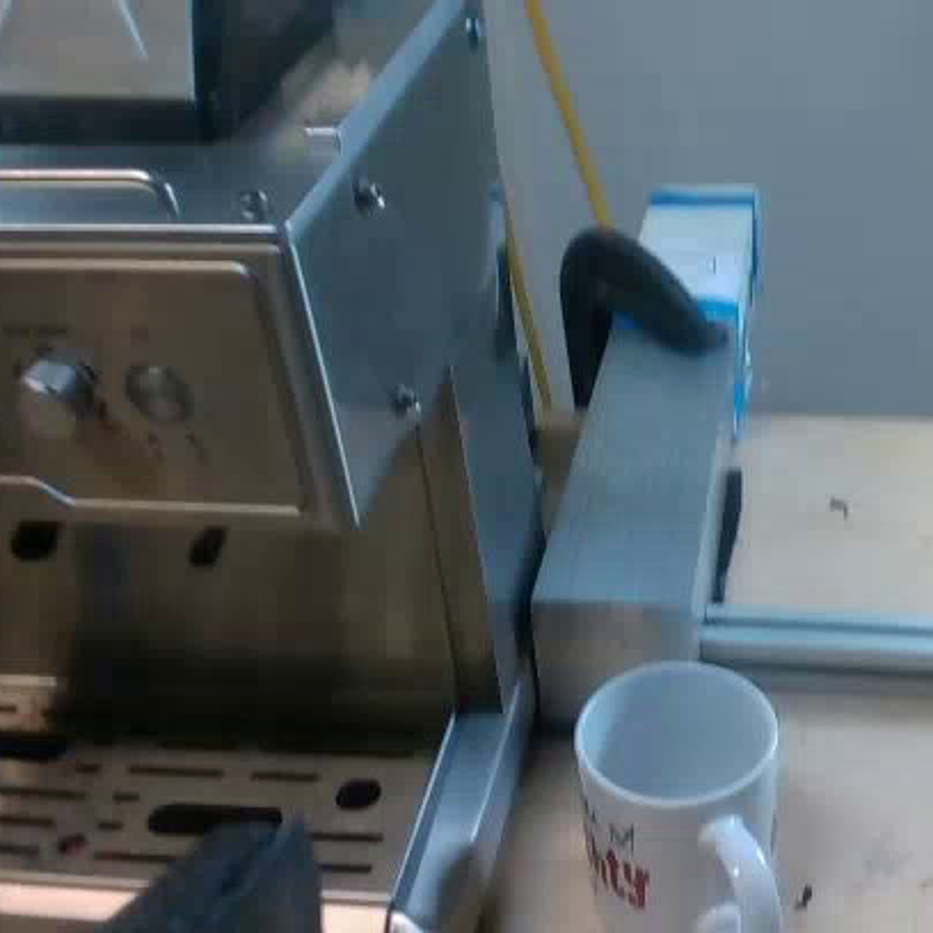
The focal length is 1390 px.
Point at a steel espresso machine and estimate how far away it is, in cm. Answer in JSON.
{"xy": [216, 497], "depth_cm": 44.3}
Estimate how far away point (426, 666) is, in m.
0.622
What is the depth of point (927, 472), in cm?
86.2
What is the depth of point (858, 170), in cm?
142.9
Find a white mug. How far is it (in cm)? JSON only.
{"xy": [678, 737], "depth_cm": 60.1}
